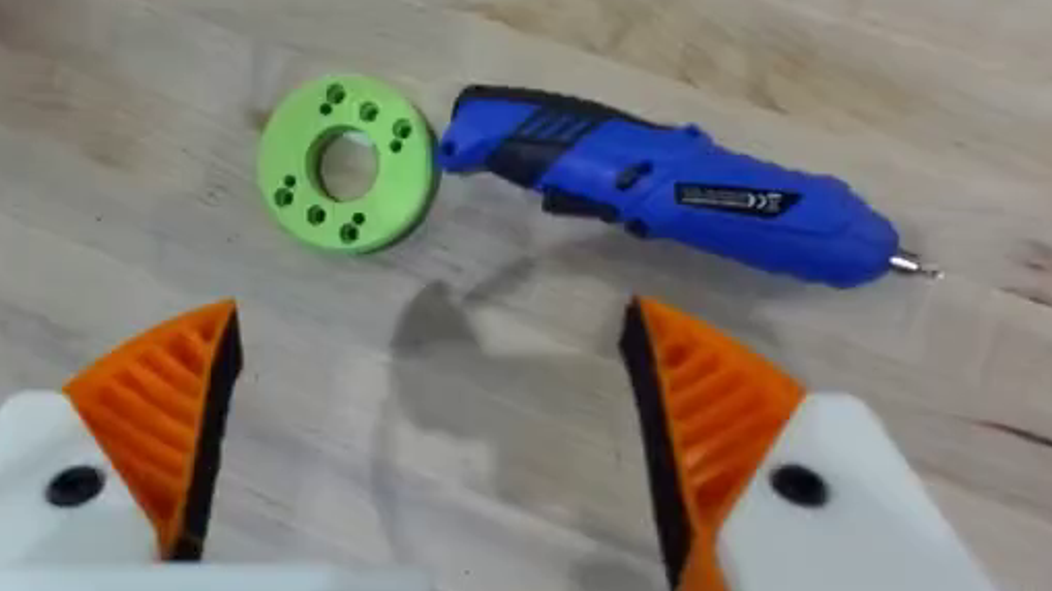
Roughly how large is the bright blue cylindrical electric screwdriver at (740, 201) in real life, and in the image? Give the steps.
Actual size: about 19.8 cm
Opposite edges: (451, 123), (898, 244)
Size in the image = sqrt((898 - 451)^2 + (244 - 123)^2) = 463 px
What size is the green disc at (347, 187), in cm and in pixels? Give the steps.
Actual size: about 8.7 cm
Opposite edges: (347, 75), (347, 251)
Size in the image = 251 - 75 = 176 px
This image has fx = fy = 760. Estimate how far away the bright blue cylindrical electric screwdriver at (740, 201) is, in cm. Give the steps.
Distance = focal length * actual size / size in the image = 760 * 19.8 / 463 = 32.5 cm
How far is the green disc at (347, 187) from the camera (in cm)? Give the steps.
Distance = focal length * actual size / size in the image = 760 * 8.7 / 176 = 37.6 cm
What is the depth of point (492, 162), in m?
0.350
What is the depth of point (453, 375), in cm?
38.9
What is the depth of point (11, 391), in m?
0.429
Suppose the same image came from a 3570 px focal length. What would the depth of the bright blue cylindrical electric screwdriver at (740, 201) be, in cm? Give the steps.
Distance = focal length * actual size / size in the image = 3570 * 19.8 / 463 = 152.7 cm
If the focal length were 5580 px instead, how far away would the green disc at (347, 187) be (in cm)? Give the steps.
Distance = focal length * actual size / size in the image = 5580 * 8.7 / 176 = 275.8 cm
